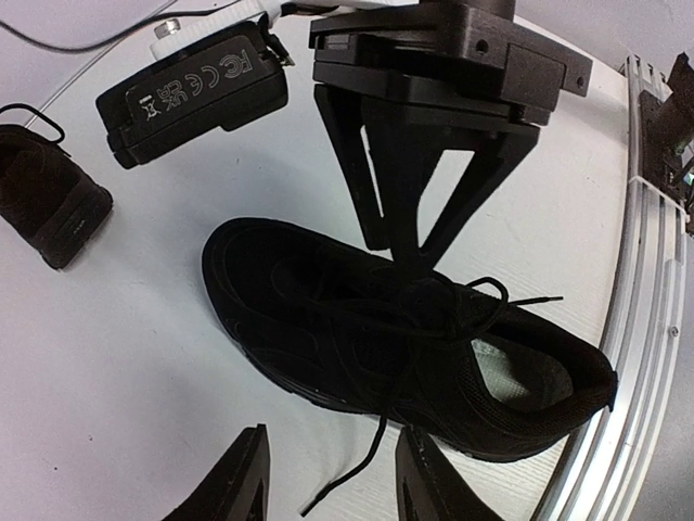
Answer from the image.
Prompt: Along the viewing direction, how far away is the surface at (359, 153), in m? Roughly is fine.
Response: Around 0.14 metres.

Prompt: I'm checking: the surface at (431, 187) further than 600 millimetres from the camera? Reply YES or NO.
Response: NO.

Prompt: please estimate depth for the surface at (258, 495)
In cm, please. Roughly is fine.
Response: It's 8 centimetres away.

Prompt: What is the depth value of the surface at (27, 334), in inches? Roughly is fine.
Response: 10 inches.

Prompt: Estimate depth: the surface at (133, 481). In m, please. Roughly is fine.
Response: Approximately 0.22 metres.

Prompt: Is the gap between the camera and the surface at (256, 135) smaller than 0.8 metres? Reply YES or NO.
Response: YES.

